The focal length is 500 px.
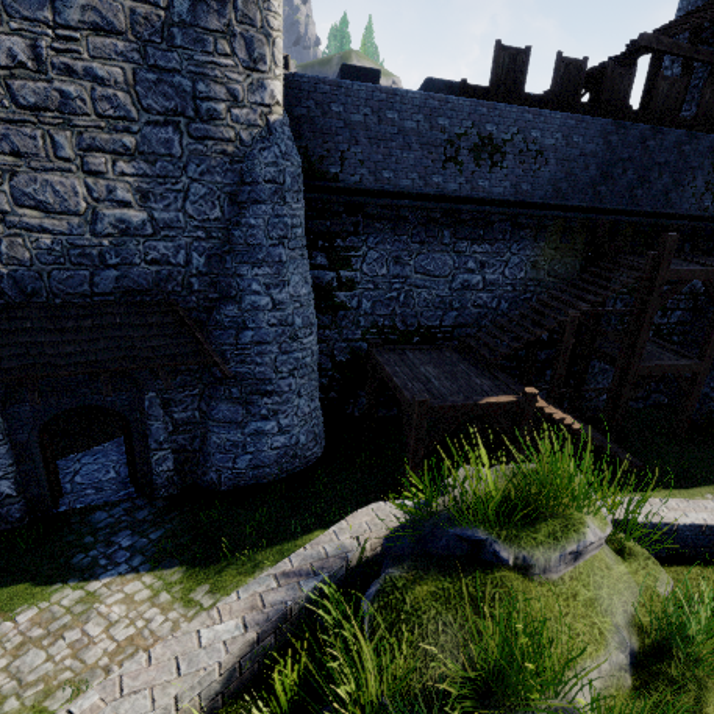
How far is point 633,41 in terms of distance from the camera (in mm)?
17505

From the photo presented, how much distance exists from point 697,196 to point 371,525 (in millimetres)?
18144

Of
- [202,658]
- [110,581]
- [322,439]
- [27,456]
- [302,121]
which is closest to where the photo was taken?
[202,658]

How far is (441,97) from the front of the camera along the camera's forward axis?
13.9 metres

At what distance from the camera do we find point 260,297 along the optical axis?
12424 millimetres

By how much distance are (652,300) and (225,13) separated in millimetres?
13085

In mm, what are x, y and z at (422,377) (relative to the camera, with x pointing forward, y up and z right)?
(13236, -557, 1798)

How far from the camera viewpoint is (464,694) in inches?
124

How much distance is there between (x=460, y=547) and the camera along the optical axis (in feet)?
14.1

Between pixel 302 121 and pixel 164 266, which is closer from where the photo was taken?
pixel 164 266

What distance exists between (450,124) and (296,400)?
8.85m

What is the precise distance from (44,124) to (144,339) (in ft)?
14.6

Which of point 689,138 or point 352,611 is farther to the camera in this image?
point 689,138

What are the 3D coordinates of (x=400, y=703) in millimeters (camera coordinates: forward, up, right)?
(3117, -2239, 290)

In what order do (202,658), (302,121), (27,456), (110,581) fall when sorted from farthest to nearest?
(302,121) → (27,456) → (110,581) → (202,658)

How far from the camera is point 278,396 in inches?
523

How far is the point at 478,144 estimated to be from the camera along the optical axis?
47.8 ft

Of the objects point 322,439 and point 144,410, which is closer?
point 144,410

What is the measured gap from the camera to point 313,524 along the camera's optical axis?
12017 mm

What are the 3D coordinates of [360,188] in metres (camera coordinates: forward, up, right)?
(14.21, 4.69, 0.15)

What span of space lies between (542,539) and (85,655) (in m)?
9.11

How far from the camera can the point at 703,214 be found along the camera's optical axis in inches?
679

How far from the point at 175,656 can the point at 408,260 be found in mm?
13428
